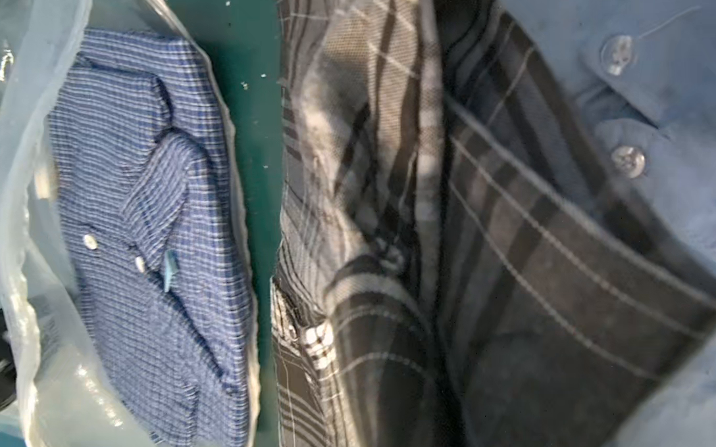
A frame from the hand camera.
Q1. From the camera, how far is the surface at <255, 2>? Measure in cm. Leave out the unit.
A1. 27.5

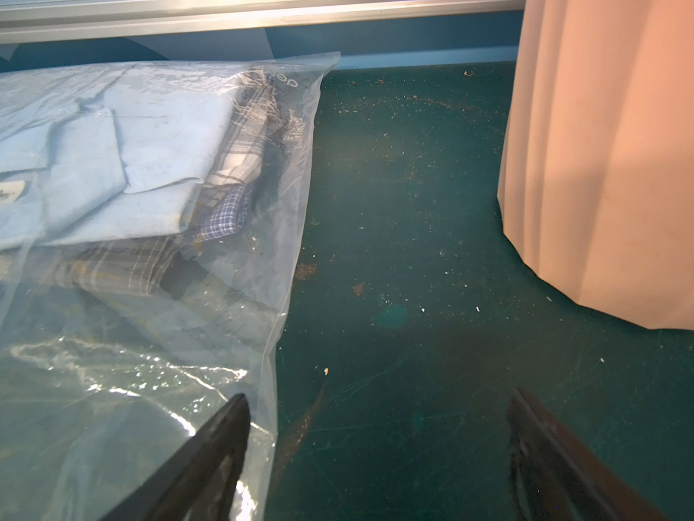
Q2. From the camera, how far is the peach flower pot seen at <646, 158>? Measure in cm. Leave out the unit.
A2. 10.3

